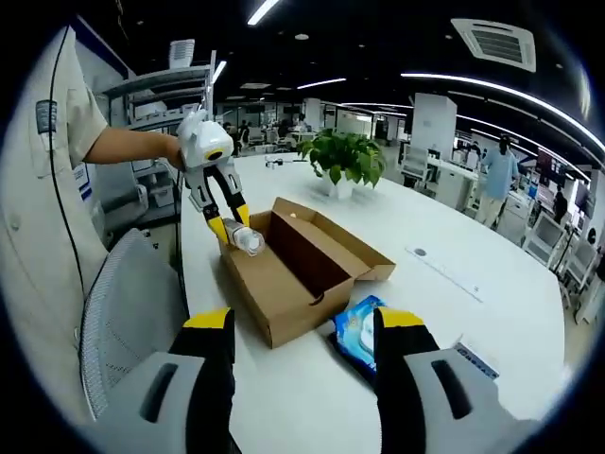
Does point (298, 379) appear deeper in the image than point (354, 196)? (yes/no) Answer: no
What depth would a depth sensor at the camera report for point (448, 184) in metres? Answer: 2.422 m
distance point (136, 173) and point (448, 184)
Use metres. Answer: 4.265 m
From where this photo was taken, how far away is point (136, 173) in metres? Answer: 1.692 m
